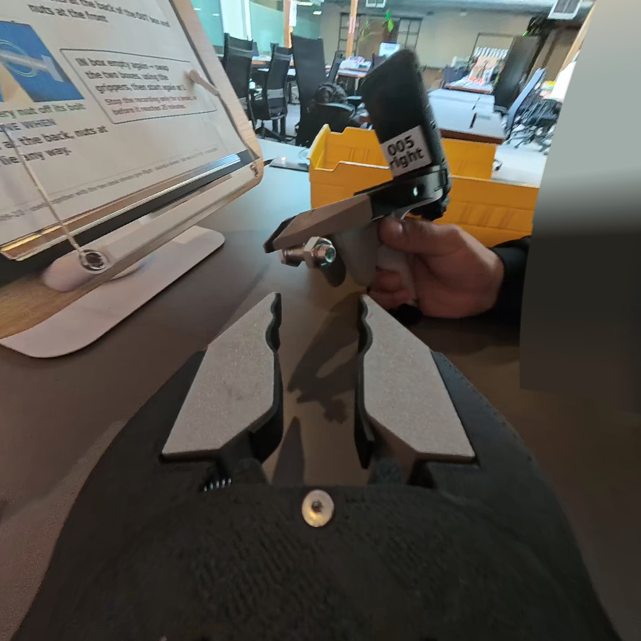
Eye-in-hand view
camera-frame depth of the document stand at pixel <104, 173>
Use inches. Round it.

Maybe 7 in.

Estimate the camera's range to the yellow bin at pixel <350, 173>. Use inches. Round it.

11 in.

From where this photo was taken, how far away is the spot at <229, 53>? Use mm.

Looks like 2002 mm.

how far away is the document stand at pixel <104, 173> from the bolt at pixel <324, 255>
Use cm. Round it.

About 15 cm, straight-line.

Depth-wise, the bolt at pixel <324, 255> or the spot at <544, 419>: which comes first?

The bolt at pixel <324, 255> is the nearer one.

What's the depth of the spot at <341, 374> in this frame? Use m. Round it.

It's 0.22 m away.

